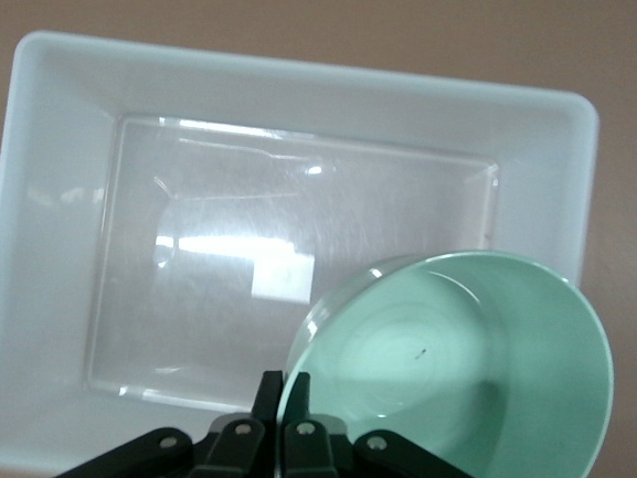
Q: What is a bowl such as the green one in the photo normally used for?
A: Holding food or liquids
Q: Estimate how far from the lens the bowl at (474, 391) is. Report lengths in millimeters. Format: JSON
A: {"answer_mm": 196}
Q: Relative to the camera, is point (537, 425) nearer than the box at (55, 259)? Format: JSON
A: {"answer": true}
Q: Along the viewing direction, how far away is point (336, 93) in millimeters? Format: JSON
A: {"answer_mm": 254}
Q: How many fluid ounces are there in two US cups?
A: There are 16 US fluid ounces in two US cups.
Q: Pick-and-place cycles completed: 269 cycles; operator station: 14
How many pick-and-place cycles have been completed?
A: A total of 269 cycles have been completed.
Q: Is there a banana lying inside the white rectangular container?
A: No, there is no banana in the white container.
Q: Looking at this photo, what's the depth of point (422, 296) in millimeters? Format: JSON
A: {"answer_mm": 193}
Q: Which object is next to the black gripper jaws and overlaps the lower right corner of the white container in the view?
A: The green bowl is next to the gripper jaws and overlaps that corner of the white container.
